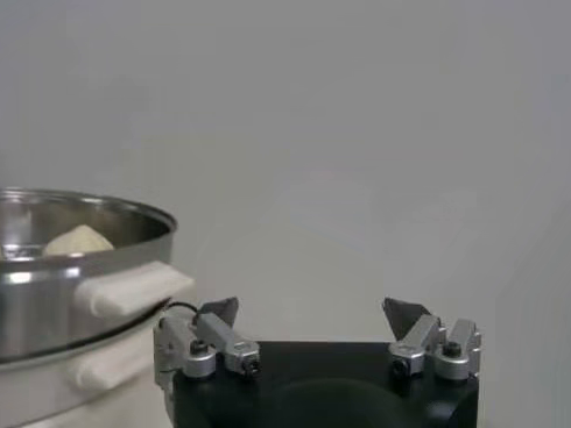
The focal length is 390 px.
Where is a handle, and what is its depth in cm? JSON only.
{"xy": [115, 294], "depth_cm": 27.2}
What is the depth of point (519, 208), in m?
0.446
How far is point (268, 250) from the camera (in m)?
0.593
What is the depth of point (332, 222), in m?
0.545
